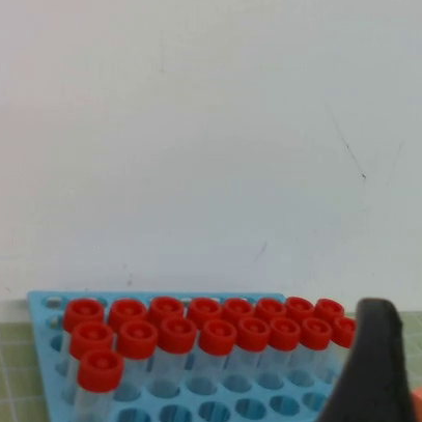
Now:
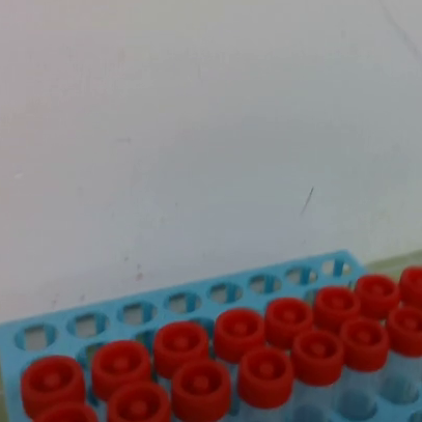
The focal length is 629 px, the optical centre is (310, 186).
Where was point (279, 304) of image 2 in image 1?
[233, 301]
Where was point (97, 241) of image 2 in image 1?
[110, 245]
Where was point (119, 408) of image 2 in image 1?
[127, 330]
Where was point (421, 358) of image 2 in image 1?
[320, 350]
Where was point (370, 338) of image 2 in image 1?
[289, 329]
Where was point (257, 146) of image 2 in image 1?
[234, 201]
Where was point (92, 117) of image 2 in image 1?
[132, 158]
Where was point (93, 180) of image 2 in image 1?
[120, 201]
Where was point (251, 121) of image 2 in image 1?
[234, 183]
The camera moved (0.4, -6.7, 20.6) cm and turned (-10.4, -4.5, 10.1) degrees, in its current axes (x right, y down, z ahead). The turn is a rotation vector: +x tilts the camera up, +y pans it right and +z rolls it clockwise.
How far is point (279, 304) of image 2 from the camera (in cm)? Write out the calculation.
In image 1: (233, 301)
Lens distortion: small
Without the rotation = (233, 301) rotated by (10.4, 4.5, -10.1) degrees = (294, 193)
Parallax in y = 193 - 304 = -111 px
Pixels from centre = 193 - 186 = 7 px
Depth = (focal length * move down - pixels from centre * move ahead) / parallax = (629 * (-6.7) - 7 * 20.6) / (-111) = (-4214.3 - 144.2) / (-111) = -4358.5 / (-111) = 39.3 cm
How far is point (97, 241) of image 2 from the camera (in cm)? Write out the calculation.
In image 1: (110, 245)
Lens distortion: small
Without the rotation = (110, 245) rotated by (10.4, 4.5, -10.1) degrees = (167, 160)
Parallax in y = 160 - 241 = -81 px
Pixels from centre = 160 - 186 = -26 px
Depth = (focal length * move down - pixels from centre * move ahead) / parallax = (629 * (-6.7) - (-26) * 20.6) / (-81) = (-4214.3 - (-535.6)) / (-81) = -3678.7 / (-81) = 45.4 cm
